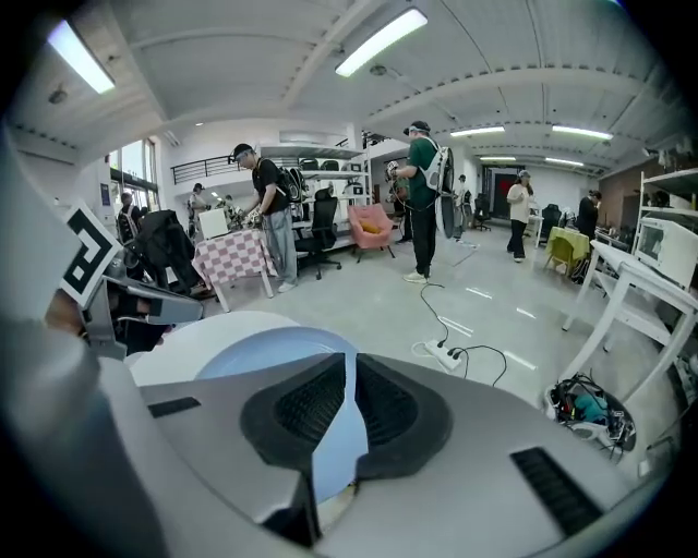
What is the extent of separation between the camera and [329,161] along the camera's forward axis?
2524mm

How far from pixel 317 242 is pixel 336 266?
48.9cm

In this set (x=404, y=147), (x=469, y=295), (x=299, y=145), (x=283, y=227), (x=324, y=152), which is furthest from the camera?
(x=404, y=147)

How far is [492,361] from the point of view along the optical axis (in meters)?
0.778

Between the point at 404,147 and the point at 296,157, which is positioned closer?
the point at 296,157

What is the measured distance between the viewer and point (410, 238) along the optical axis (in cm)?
331.5

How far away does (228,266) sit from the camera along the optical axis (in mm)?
1355

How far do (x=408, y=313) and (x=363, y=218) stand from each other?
1873 mm

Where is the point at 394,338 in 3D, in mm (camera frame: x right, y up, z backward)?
(301, -459, -1103)

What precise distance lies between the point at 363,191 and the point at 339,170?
0.604 meters

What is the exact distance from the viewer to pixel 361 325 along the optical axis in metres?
1.259

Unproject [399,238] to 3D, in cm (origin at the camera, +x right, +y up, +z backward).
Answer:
(104.5, 76.5, -347.2)

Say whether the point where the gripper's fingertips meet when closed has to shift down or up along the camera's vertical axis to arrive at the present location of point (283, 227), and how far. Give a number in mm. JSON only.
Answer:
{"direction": "up", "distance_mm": 550}

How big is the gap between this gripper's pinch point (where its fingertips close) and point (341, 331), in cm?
116.5

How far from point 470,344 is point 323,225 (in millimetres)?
2093

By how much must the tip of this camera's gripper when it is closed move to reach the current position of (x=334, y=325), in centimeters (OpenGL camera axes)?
(-12.9, -36.0, -116.8)

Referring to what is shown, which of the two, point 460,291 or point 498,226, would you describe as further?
point 498,226

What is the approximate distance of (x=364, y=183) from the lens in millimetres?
3060

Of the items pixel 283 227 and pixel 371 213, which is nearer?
pixel 283 227

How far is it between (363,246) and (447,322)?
1.568 m

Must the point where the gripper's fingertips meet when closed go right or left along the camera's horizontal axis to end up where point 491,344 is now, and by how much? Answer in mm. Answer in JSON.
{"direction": "right", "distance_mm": 973}

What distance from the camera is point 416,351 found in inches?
38.19

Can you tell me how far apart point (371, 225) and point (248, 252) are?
6.020 ft

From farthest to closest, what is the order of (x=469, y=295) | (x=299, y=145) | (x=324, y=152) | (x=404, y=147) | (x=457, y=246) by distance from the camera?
(x=404, y=147)
(x=457, y=246)
(x=324, y=152)
(x=299, y=145)
(x=469, y=295)

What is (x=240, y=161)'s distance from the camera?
130.1 centimetres

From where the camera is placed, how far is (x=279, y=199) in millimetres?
1577

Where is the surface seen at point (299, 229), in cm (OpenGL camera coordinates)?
(-74.8, 63.2, -227.8)
